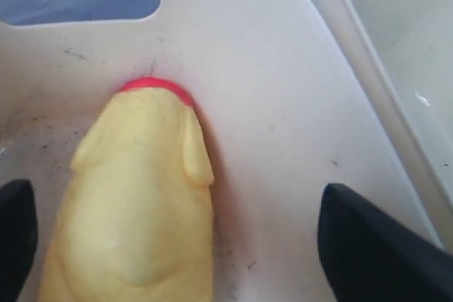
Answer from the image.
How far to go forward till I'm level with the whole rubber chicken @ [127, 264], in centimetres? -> 4.3 centimetres in the pointing direction.
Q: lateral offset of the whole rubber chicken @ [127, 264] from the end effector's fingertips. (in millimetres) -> For the whole rubber chicken @ [127, 264]: 21 millimetres to the left.
